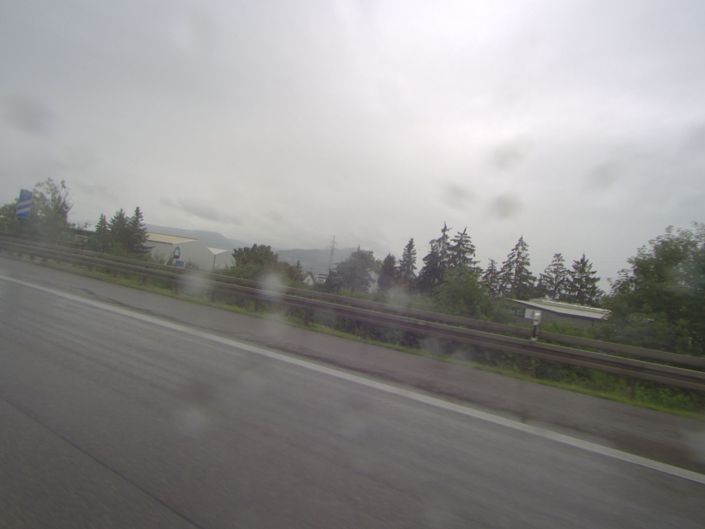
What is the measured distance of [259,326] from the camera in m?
10.5

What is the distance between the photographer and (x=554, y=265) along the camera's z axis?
2980 inches

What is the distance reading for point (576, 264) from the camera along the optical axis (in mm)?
73777

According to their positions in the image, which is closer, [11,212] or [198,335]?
[198,335]

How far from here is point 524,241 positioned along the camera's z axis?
234 feet

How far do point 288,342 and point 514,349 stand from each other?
4.61m

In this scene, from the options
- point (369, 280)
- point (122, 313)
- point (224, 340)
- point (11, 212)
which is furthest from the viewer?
point (369, 280)

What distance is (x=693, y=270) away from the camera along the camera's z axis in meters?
12.2

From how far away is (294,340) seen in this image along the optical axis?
9.13 m

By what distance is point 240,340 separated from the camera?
8.13 m

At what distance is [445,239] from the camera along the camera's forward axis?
68.7m

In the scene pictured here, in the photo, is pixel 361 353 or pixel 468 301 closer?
pixel 361 353

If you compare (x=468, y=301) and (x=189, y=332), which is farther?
(x=468, y=301)

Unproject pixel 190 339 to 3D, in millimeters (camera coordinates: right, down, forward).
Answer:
(-2858, 1279, 7839)

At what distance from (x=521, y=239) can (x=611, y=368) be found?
224ft

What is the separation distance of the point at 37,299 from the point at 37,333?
935 inches

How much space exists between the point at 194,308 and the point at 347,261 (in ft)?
165

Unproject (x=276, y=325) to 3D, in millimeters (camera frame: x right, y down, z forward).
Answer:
(-1920, 1476, 11099)

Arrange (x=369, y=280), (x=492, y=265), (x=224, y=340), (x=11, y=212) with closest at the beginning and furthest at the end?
(x=224, y=340) < (x=11, y=212) < (x=369, y=280) < (x=492, y=265)

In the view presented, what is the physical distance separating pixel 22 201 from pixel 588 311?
56014 mm

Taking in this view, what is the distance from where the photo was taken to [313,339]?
961cm

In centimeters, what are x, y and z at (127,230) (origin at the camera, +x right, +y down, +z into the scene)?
(-3497, -501, 7002)

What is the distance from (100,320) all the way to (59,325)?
967 millimetres
